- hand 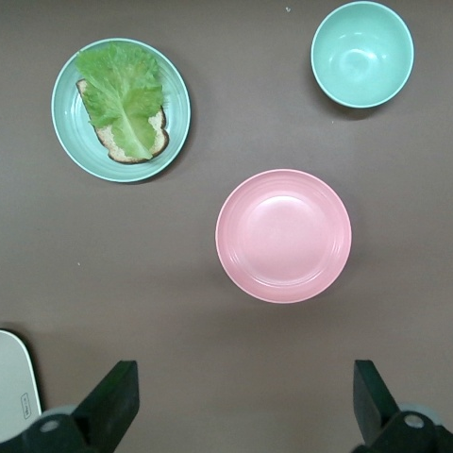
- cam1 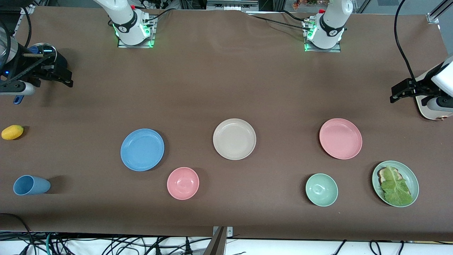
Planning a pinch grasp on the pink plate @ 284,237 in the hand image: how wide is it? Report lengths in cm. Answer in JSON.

{"estimate_cm": 19.6}

